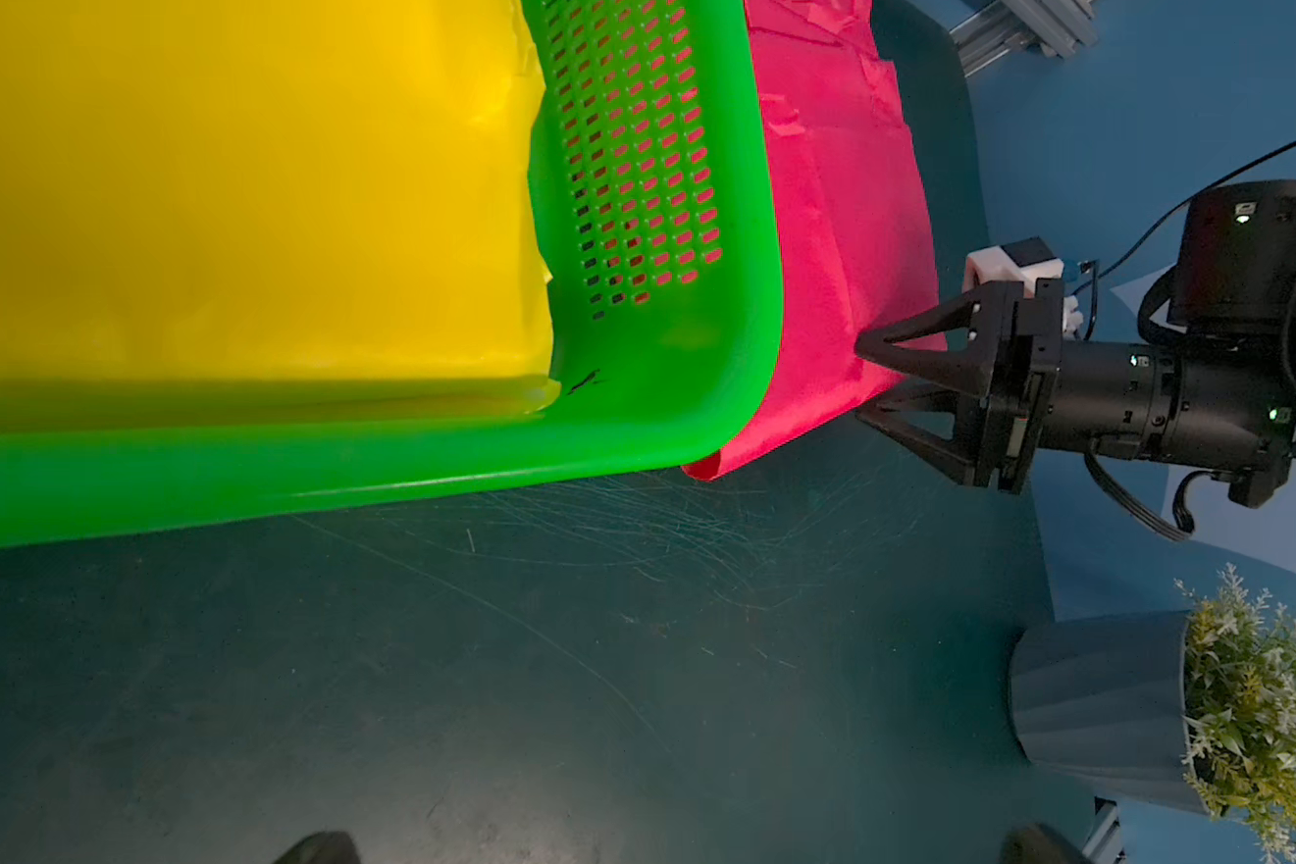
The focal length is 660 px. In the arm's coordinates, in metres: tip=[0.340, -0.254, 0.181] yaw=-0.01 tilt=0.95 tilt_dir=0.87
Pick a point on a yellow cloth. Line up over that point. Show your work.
Yellow cloth: pixel (151, 69)
Going straight down, the gripper lands at: (353, 686)
Error right in the image ≈ -0.073 m
Error up in the image ≈ 0.130 m
Image right, in the arm's axes = (cos(yaw), sin(yaw)) = (cos(-0.01), sin(-0.01)) = (1.000, -0.010)
Image up, in the arm's axes = (-sin(yaw), cos(yaw)) = (0.010, 1.000)
Move = error right * image right + error up * image up = -0.073 * (1.000, -0.010) + 0.130 * (0.010, 1.000) = (-0.072, 0.131) m
Target = tip + move = (0.340, -0.254) + (-0.072, 0.131) = (0.268, -0.123) m
Length of the move = sqrt((-0.072)^2 + 0.131^2) = 0.149 m
Already lined up (within 0.02 m)? 0.149 >= 0.02, so no
